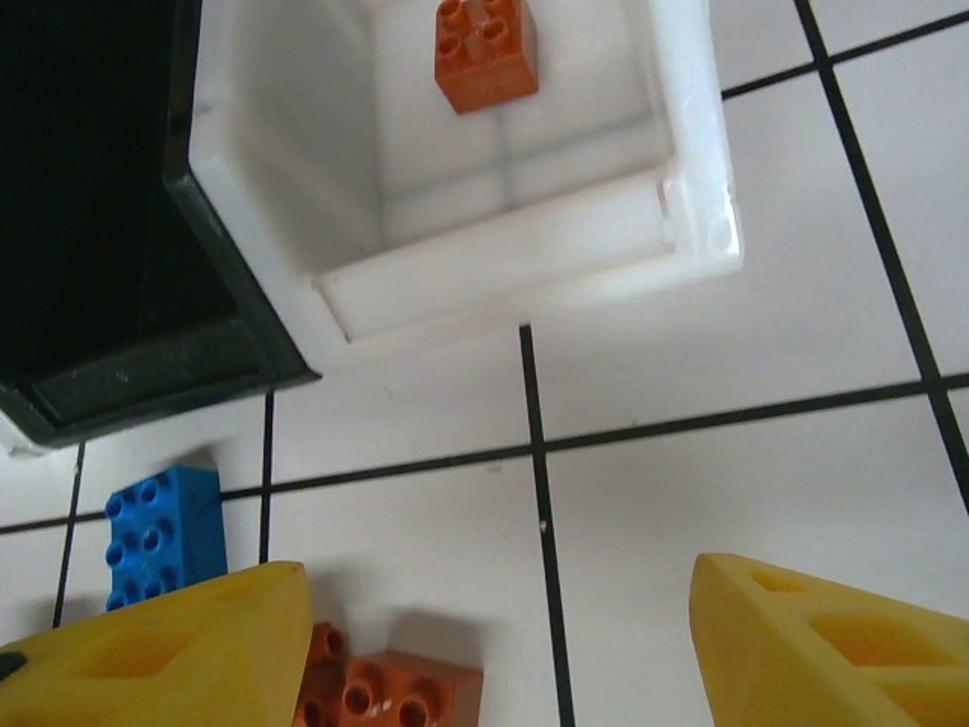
Input: When the blue brick at (158, 529) and the orange-brown brick at (400, 697) are slid together sideways, which edge of the orange-brown brick at (400, 697) makes contact, left or right?
Output: left
Input: Suppose someone at the camera is told the orange-brown brick at (400, 697) is rightward of the blue brick at (158, 529). Were they told the truth?
Output: yes
Input: In pixel coordinates where y counts downward from the top row, which of the orange-brown brick at (400, 697) or the blue brick at (158, 529) has the smaller y value?
Output: the blue brick
